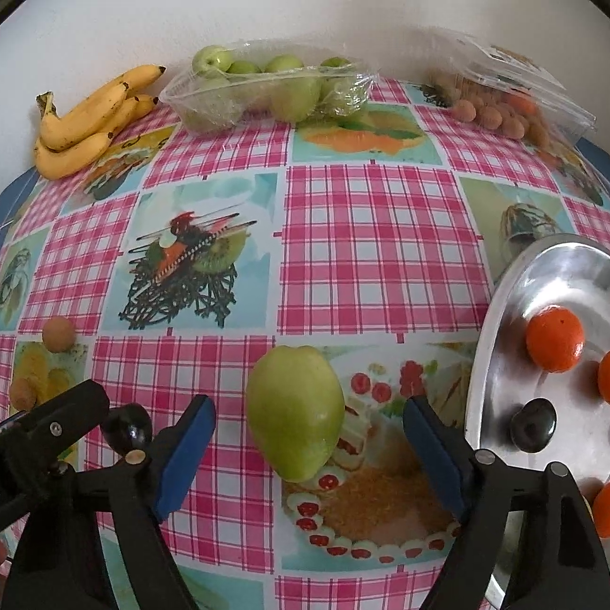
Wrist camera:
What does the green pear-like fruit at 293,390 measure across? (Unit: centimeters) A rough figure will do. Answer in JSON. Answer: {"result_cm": 4}
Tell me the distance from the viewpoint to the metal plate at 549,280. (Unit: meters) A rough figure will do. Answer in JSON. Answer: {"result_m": 0.13}
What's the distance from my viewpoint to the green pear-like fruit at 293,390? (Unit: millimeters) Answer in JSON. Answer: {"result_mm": 99}
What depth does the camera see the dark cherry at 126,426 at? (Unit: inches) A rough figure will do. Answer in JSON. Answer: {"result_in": 4}
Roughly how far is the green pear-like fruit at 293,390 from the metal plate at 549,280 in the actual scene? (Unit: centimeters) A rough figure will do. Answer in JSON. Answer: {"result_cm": 16}
